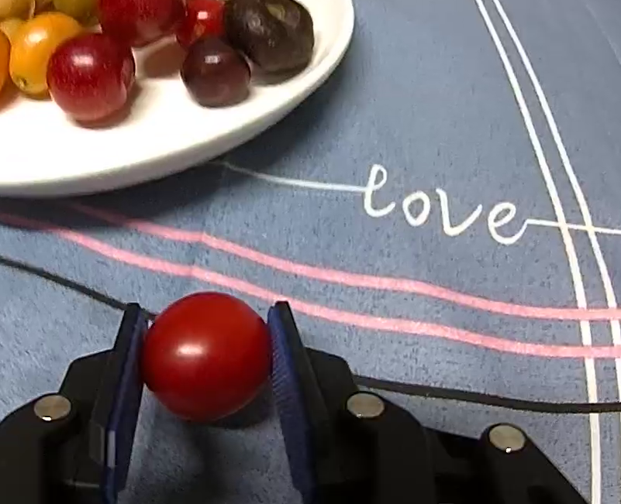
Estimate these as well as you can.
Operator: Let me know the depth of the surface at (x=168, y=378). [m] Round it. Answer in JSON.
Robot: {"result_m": 0.10}
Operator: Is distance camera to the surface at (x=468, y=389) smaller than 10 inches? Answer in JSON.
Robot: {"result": true}
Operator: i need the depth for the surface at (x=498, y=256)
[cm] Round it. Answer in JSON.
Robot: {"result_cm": 17}
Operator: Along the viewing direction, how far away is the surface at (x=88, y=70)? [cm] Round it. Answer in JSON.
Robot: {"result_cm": 16}
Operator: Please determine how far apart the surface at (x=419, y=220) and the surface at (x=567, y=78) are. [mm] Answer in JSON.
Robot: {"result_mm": 142}
